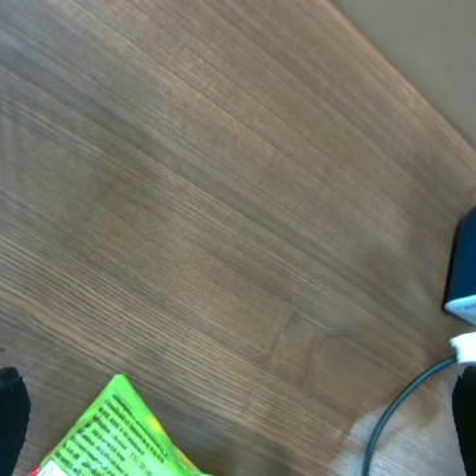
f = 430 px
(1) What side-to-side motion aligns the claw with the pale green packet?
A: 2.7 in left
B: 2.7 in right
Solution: A
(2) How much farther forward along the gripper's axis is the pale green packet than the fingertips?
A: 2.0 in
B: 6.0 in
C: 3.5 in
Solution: C
